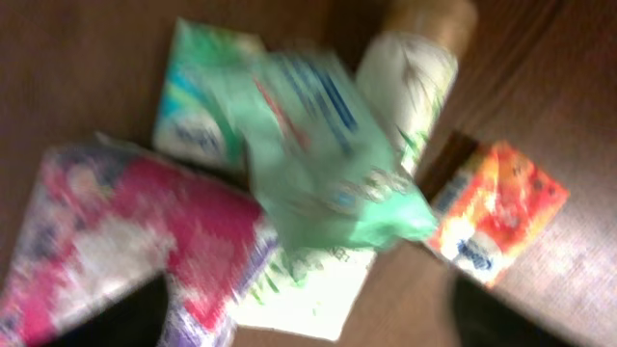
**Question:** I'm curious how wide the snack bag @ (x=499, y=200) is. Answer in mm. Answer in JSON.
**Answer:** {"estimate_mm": 73}

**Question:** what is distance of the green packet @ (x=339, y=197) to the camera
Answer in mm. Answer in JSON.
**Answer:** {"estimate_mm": 132}

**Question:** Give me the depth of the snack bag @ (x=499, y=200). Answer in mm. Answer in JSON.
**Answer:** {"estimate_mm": 178}

